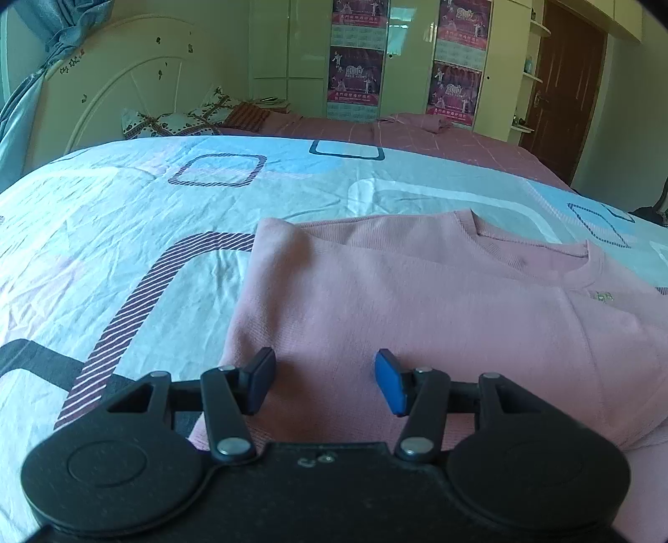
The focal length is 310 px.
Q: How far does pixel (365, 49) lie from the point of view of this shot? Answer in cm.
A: 171.8 centimetres
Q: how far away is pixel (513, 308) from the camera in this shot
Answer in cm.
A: 18.5 centimetres
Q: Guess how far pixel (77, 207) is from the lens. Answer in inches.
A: 10.5 inches
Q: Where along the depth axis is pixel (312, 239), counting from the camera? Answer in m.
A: 0.239 metres
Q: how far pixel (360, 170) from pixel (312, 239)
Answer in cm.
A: 16.7 centimetres
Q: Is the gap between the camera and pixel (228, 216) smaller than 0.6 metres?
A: yes
